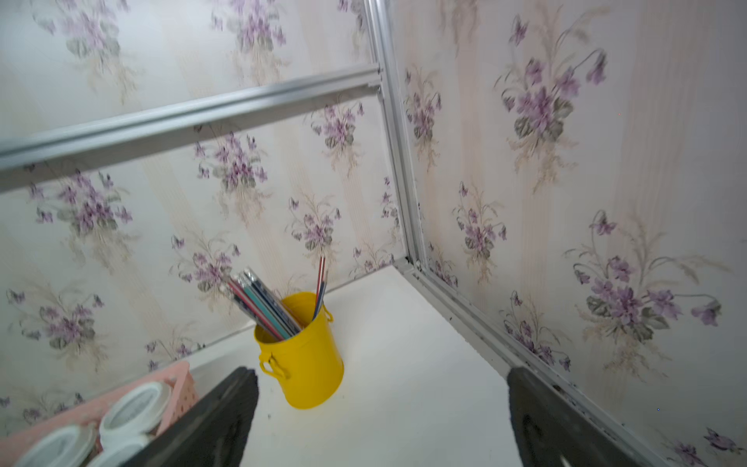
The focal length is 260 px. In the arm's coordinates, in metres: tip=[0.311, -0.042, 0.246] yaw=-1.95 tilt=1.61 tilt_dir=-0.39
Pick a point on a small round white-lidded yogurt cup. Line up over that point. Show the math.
Small round white-lidded yogurt cup: at (133, 415)
Where the gripper would land: below the picture
Error right in the picture: about -0.335 m
Error up in the picture: about 0.132 m
Picture right, in the arm's axes = (cos(yaw), sin(yaw)) = (cos(-1.95), sin(-1.95)) = (-0.370, -0.929)
Picture up, in the arm's axes = (-sin(yaw), cos(yaw)) = (0.929, -0.370)
Move = error right * picture right + error up * picture up = -0.335 * (-0.370, -0.929) + 0.132 * (0.929, -0.370) = (0.247, 0.262) m
New position = tip + move = (0.311, -0.042) + (0.247, 0.262) = (0.558, 0.220) m
Length of the move = sqrt(0.247^2 + 0.262^2) = 0.360 m
Lined up already (within 0.02 m)? 0.360 >= 0.02, so no
